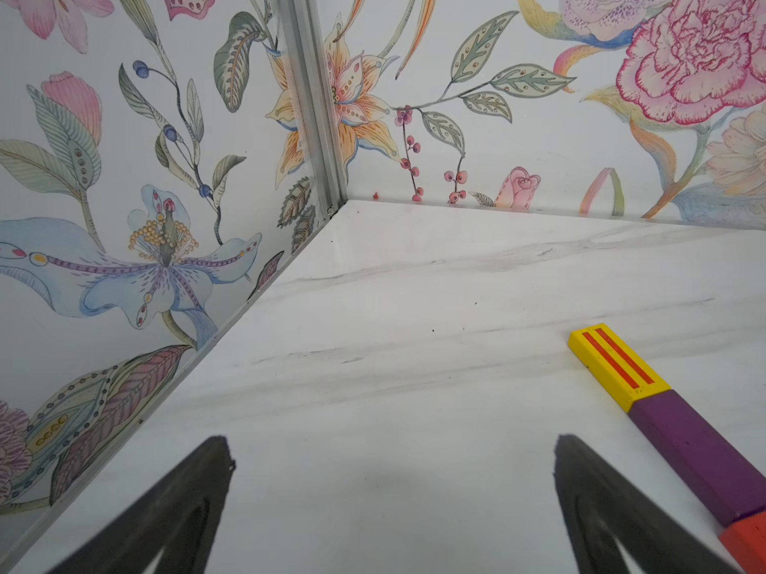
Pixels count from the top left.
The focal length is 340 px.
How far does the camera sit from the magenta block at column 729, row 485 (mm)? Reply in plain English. Maybe 163mm.
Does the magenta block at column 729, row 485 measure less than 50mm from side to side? Yes.
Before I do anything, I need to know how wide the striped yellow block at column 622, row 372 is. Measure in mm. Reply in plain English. About 31mm across.
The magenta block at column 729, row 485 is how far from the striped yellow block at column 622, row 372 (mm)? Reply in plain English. Just about 66mm.
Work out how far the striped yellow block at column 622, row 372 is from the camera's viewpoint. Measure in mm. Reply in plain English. Approximately 217mm.
